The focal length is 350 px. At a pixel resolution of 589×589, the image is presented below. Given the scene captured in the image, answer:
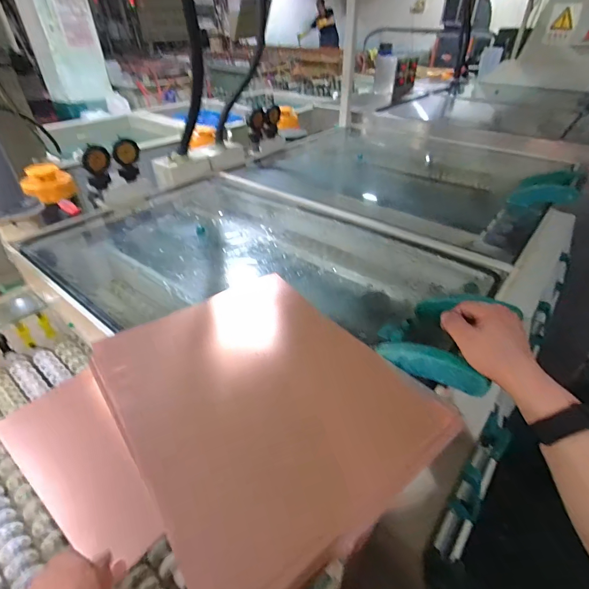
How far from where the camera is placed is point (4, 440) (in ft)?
2.01

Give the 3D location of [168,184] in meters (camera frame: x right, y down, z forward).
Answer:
(-0.409, -0.357, 1.145)

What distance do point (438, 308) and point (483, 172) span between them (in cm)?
129.6

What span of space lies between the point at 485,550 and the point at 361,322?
126.2 centimetres

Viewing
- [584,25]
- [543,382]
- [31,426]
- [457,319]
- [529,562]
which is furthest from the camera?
[584,25]

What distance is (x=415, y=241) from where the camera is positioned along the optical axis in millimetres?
843

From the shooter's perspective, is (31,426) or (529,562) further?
(529,562)

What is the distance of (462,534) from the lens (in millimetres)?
697

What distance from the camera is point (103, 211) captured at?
1014mm

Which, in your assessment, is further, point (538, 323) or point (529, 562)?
point (529, 562)

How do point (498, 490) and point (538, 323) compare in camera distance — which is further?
point (498, 490)

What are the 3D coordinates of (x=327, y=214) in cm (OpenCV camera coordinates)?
(8.7, -21.3, 93.8)

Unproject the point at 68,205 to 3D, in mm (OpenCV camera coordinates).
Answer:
(-657, -259, 1025)

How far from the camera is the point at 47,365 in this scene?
79.0 cm

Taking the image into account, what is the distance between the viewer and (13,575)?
0.49 metres

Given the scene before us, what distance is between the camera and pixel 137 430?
433mm

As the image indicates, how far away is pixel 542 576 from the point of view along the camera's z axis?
1.24 metres

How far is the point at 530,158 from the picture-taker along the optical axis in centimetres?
134.6

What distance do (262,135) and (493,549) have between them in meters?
1.82

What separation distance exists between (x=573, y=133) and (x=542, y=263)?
4.007 feet

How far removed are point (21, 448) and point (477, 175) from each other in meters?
1.85

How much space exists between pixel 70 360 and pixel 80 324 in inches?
3.70

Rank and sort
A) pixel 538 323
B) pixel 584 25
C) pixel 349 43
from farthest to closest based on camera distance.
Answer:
pixel 584 25, pixel 349 43, pixel 538 323
